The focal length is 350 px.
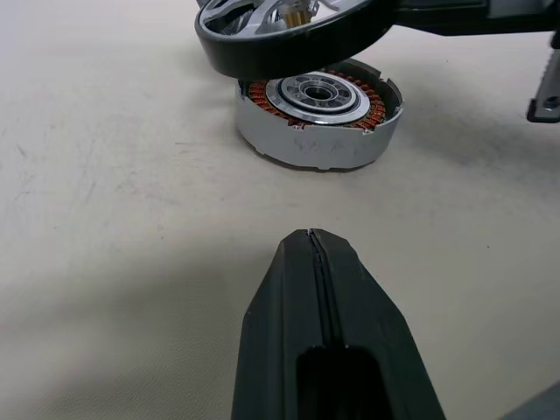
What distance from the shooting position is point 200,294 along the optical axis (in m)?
0.12

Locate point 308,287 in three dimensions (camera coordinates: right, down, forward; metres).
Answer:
(0.006, 0.015, 0.068)

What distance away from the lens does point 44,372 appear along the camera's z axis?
0.320 feet

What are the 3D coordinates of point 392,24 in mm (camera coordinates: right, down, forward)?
(46, -77, 139)

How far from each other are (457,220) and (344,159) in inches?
2.39

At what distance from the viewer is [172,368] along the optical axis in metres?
0.10

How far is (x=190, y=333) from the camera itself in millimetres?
109

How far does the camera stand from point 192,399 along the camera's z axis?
97 mm

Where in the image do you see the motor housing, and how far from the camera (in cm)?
(318, 109), 17.5 cm

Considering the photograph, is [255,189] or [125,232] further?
[255,189]

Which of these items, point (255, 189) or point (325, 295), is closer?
point (325, 295)

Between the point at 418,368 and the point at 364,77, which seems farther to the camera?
the point at 364,77

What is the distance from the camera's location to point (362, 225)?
15.4cm

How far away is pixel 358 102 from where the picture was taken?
189 millimetres

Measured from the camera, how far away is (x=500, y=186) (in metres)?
0.18

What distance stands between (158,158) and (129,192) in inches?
1.03

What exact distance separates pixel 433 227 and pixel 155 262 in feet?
0.40

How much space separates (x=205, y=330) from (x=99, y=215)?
6.9 cm
